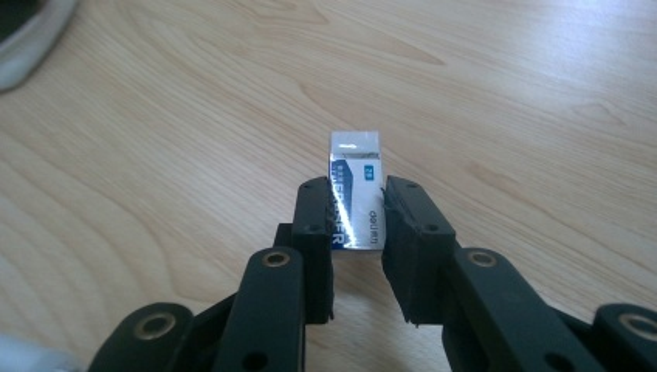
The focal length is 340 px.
Estimate the distance between the camera and the eraser.
(A) 9.6 cm
(B) 2.1 cm
(C) 5.8 cm
(D) 3.5 cm
-> A
Can you estimate how wide the eraser actually is (centimetres)?
-> 1.4 cm
